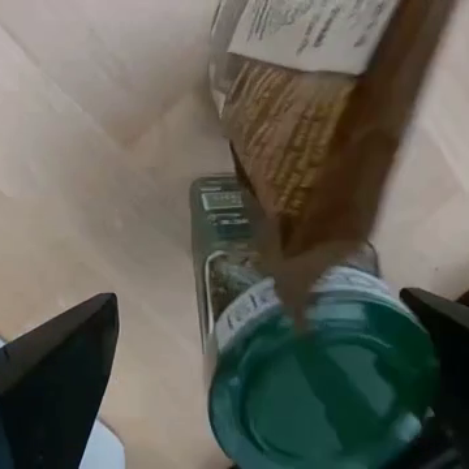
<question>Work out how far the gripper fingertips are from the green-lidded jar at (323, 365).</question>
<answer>1.5 inches.</answer>
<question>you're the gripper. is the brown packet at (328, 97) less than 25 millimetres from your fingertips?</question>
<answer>No.</answer>
